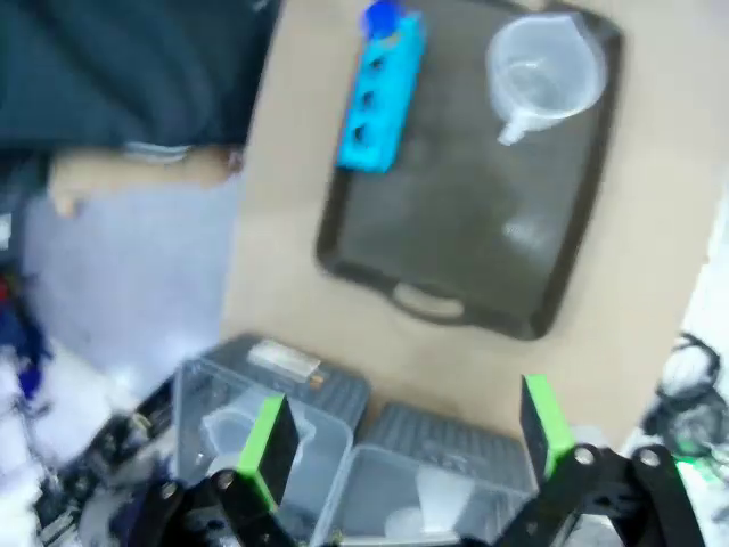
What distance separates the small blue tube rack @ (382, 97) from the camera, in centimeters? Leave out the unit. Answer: 39.2
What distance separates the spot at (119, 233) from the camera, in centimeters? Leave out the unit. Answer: 172.4
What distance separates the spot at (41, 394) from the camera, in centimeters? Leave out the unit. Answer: 224.4
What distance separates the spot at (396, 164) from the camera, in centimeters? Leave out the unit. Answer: 45.9
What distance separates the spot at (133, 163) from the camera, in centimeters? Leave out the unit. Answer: 48.7
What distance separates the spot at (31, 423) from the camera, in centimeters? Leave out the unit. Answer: 230.3
